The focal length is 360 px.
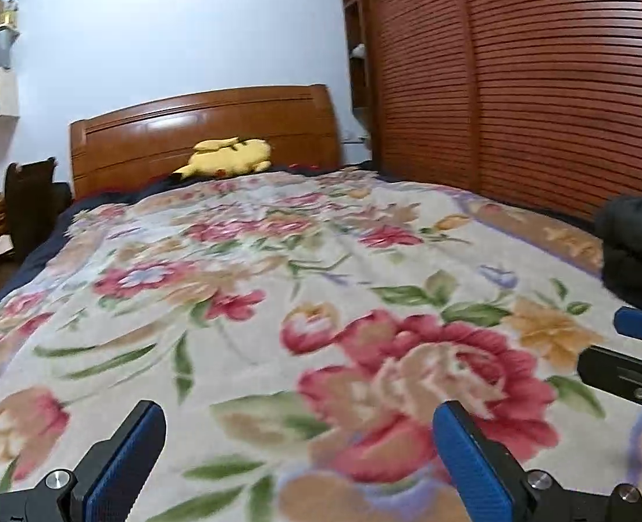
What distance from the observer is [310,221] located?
0.91 meters

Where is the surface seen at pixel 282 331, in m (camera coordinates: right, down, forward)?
(-0.047, 0.086, 0.432)

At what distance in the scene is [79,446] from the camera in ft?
0.79

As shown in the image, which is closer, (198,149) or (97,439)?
(97,439)

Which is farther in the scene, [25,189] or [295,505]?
[25,189]

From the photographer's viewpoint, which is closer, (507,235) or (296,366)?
(296,366)

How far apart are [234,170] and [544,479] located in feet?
5.33

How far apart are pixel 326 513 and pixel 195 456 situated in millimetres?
118

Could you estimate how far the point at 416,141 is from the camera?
1.42 m

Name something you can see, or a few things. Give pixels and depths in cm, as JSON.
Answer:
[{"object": "cream blanket", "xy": [284, 327], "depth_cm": 44.2}, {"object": "yellow plush toy", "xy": [229, 155], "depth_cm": 157.4}, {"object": "wooden headboard", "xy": [203, 129], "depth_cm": 166.5}]

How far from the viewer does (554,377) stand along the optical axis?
30.5 centimetres

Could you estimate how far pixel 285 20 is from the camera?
1.71 metres

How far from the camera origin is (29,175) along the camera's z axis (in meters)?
0.95

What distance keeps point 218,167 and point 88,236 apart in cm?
68.1

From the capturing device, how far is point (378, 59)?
1520 mm

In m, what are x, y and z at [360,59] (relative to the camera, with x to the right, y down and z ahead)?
(0.232, -1.129, 1.778)

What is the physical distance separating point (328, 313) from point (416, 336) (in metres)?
0.12

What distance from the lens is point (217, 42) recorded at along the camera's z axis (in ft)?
5.33
